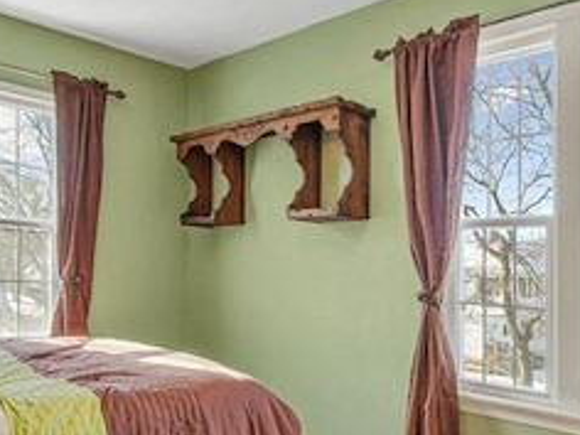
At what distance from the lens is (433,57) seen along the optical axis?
3174 mm

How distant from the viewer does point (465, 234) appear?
316cm

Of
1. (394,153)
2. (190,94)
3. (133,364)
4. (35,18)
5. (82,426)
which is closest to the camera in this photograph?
(82,426)

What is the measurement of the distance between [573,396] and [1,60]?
11.5ft

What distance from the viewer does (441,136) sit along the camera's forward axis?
122 inches

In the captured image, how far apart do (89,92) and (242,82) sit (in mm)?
945

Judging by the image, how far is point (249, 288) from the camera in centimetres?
426

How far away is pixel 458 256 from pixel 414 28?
1.18 metres

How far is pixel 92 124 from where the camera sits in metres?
4.18

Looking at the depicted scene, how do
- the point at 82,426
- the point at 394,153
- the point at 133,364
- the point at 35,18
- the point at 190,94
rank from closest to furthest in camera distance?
the point at 82,426 → the point at 133,364 → the point at 394,153 → the point at 35,18 → the point at 190,94

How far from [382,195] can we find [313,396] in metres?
1.26

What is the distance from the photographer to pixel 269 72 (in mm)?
4261

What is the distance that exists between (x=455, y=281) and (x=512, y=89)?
3.04 ft

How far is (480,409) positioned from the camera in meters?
2.89

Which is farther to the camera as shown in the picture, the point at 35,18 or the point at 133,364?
the point at 35,18

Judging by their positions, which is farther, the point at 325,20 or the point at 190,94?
the point at 190,94

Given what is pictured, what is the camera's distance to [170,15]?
13.0 feet

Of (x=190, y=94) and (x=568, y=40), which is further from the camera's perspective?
(x=190, y=94)

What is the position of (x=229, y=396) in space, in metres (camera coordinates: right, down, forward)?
(-0.22, 0.69, 2.42)

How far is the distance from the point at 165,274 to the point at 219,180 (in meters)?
0.75

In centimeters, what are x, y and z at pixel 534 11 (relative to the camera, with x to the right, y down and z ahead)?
(107, -87, 291)

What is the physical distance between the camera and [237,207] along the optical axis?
4.32 m

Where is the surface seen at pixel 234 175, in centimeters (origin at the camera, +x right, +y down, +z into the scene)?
(-34, -24, 434)
